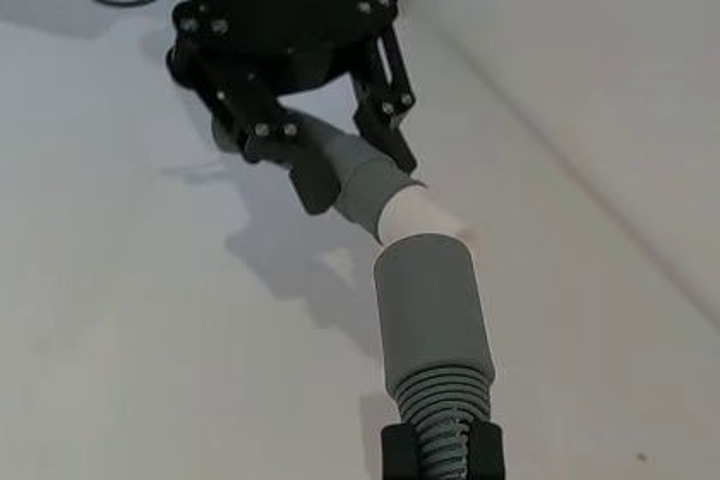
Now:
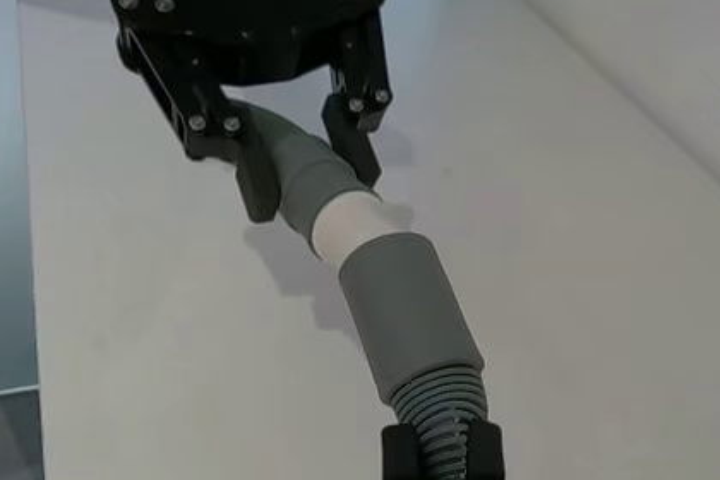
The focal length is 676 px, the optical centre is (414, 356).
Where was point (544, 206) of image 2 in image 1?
hidden
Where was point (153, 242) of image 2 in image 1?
[100, 250]
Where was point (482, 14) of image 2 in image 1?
hidden
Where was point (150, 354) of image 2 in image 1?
[96, 362]
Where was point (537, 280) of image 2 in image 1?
hidden
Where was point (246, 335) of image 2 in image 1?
[195, 348]
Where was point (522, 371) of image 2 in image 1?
hidden
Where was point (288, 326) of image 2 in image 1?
[238, 343]
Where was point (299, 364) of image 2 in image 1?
[249, 380]
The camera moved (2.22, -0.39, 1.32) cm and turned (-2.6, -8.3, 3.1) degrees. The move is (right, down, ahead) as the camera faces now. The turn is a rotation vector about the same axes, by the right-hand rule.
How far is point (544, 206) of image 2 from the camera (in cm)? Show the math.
In image 1: hidden, so can't triangulate
Estimated depth ≈ 43.2 cm
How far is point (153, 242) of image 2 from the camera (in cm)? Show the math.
In image 1: (100, 250)
Lens distortion: small
With the camera's turn undone = (100, 250) rotated by (2.6, 8.3, -3.1) degrees = (205, 239)
Disparity in x = 205 − 153 = 52 px
Pixels from centre = 205 − 414 = -209 px
Depth = (focal length × move right − pixels from centre × move ahead) ÷ disparity = (676 × 2.22 − (-209) × 1.32) ÷ 52 = (1500.72 − (-275.88)) ÷ 52 = 1776.6 ÷ 52 = 34.2 cm
